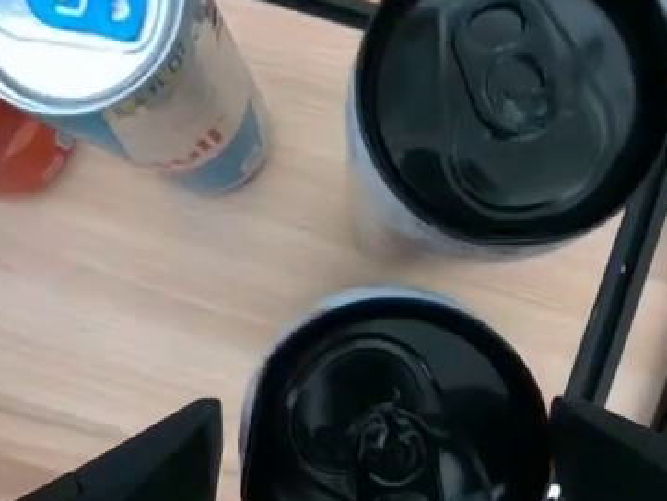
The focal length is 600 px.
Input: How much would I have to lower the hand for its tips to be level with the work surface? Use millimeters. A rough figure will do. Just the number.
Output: 151
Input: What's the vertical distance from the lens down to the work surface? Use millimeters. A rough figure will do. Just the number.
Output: 259
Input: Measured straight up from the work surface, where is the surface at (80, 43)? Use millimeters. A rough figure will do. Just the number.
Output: 132
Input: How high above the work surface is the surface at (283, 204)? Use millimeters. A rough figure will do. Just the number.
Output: 0
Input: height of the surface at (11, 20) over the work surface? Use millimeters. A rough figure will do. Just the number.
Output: 132
